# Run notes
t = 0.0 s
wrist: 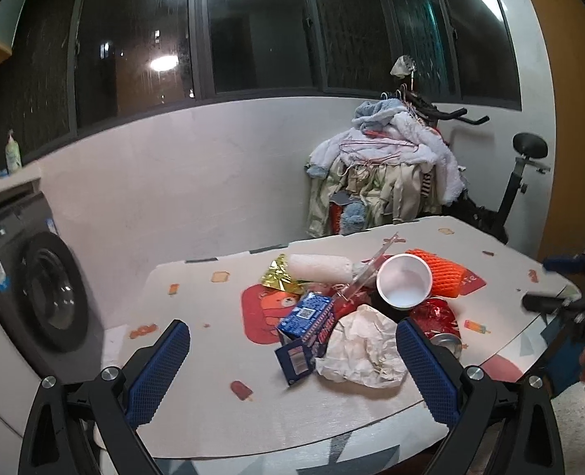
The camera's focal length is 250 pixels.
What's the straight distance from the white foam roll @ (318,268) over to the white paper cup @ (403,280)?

14.5 centimetres.

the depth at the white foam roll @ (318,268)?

43.4 centimetres.

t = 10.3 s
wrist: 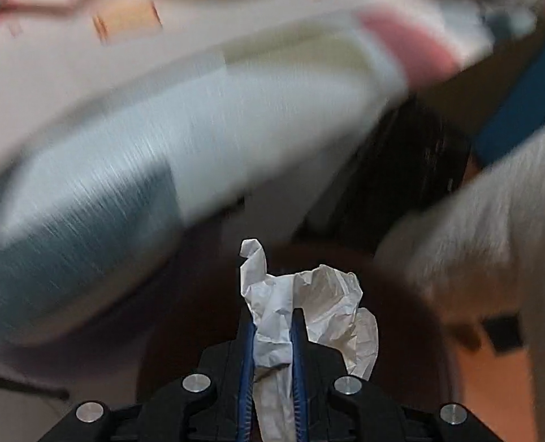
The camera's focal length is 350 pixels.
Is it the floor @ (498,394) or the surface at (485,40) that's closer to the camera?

The surface at (485,40).

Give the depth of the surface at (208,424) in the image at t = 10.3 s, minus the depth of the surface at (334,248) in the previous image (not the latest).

-59.5 centimetres.

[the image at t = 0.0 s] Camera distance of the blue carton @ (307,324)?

30.5 centimetres.

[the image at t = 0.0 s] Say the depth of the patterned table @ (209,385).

30.4 centimetres.

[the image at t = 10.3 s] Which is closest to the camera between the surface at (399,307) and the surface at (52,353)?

The surface at (399,307).

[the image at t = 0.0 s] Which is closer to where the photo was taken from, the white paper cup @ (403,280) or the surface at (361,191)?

The white paper cup @ (403,280).

